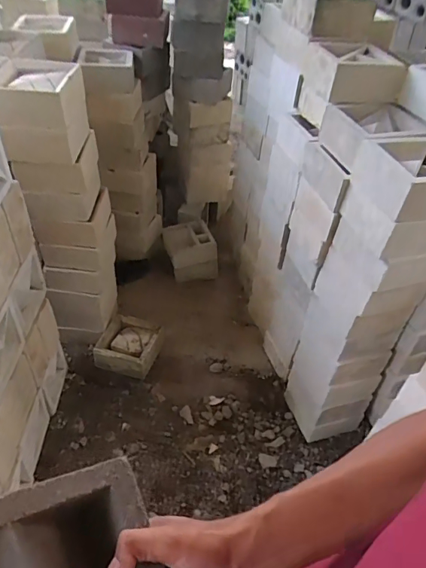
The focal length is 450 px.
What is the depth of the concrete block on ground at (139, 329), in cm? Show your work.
Edge pixels: (99, 338), (157, 355)
Real size: about 23.5 cm
Size in pixels = sqrt((157 - 99)^2 + (355 - 338)^2) = 60 px
Distance = focal length * real size / size in pixels = 450 * 23.5 / 60 = 176.2 cm
